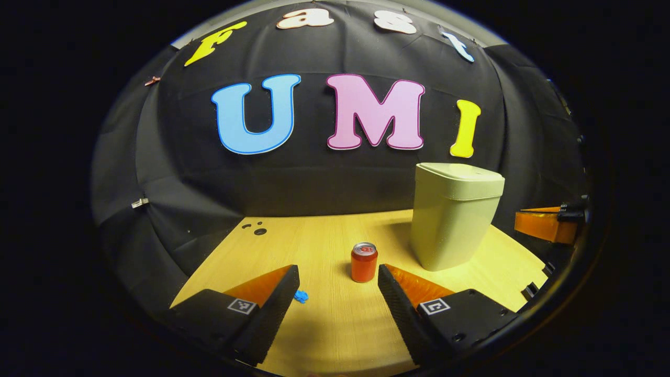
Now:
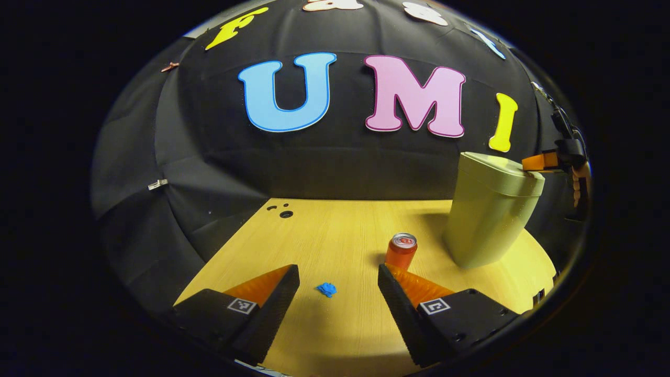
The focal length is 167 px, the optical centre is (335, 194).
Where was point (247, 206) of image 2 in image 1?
[223, 225]
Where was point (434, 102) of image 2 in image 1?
[392, 117]
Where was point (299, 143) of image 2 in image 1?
[268, 164]
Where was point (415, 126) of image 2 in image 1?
[375, 142]
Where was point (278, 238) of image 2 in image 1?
[253, 254]
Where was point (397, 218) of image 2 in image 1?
[365, 230]
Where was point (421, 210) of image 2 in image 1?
[388, 220]
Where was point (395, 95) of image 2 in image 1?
[355, 114]
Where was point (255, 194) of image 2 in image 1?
[230, 213]
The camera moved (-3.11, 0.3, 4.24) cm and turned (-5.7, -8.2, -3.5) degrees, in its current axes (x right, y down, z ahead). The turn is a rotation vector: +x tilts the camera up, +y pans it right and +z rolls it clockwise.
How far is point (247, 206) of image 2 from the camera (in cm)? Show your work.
Match in image 1: (223, 225)
Lens distortion: too large to triangulate
Depth ≈ 71.1 cm
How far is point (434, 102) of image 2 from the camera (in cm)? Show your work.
Match in image 1: (392, 117)
Lens distortion: too large to triangulate
Depth ≈ 39.9 cm
